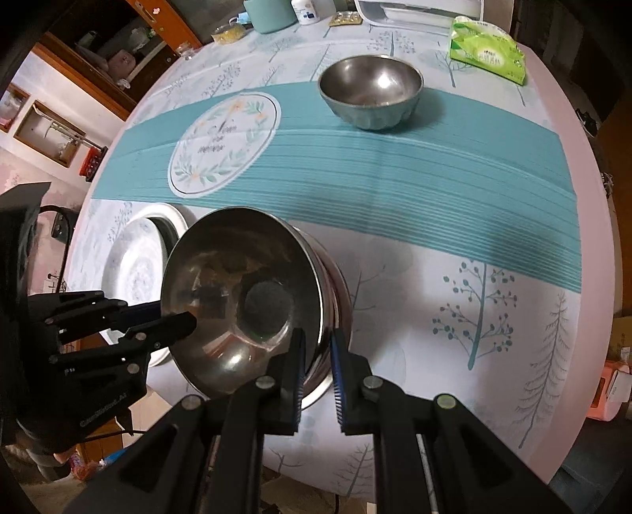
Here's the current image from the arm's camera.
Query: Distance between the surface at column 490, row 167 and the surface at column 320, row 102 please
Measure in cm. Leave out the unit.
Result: 22.3
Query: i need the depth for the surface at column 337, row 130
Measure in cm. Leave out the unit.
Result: 24.3
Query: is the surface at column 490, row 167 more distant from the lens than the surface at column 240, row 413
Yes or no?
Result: yes
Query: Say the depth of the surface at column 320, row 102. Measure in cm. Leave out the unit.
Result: 26.0
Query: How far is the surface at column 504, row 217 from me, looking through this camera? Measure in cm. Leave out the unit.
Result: 17.7
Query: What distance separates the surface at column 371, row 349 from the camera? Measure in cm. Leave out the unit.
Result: 19.1
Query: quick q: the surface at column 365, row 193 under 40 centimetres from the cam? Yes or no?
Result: yes
